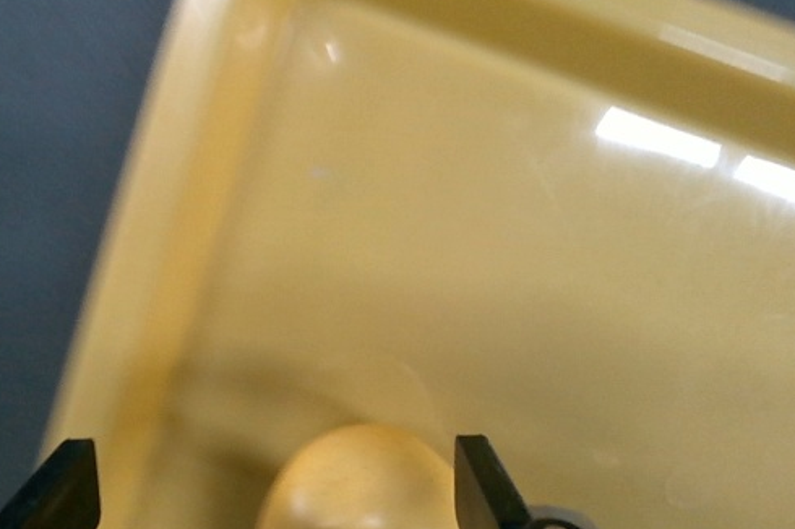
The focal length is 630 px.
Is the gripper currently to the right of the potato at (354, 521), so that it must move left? No
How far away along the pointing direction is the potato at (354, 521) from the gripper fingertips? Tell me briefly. 1.9 centimetres.
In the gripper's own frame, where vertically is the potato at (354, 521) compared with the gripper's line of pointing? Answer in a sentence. I'd say 2.2 centimetres down.
